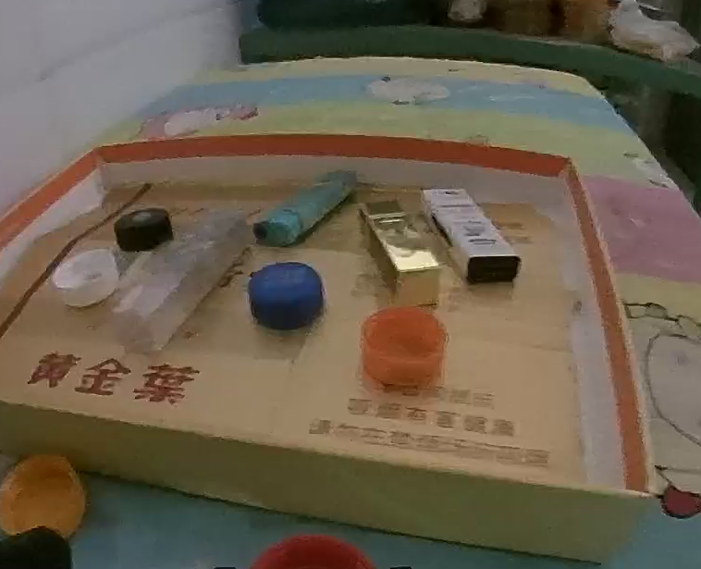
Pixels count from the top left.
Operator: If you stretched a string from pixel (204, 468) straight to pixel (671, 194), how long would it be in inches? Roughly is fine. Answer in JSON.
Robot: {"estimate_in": 14}
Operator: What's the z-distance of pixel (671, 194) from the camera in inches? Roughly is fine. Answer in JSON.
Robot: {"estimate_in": 14}
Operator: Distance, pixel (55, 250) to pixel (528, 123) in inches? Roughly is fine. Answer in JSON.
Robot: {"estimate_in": 15}
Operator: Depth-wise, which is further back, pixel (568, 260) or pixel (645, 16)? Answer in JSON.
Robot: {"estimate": "pixel (645, 16)"}
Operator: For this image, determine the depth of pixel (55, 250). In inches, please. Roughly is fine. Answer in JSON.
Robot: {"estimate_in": 11}
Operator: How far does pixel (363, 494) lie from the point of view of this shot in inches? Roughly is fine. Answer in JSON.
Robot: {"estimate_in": 5}
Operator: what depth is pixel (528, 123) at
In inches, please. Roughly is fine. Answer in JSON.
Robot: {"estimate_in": 18}
